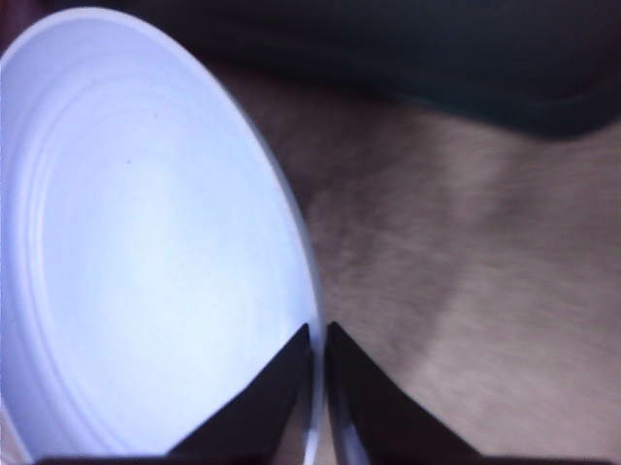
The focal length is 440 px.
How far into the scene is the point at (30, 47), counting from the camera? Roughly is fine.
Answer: 148 mm
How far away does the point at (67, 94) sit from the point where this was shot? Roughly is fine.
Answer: 162 mm
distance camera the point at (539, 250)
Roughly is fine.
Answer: 149 mm
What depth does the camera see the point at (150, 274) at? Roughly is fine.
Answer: 172 mm
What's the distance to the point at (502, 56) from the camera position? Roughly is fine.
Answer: 147 mm
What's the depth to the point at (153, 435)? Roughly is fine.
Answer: 174 mm
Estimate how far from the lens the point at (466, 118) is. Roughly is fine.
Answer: 154 mm
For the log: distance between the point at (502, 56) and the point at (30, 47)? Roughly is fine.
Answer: 159 mm
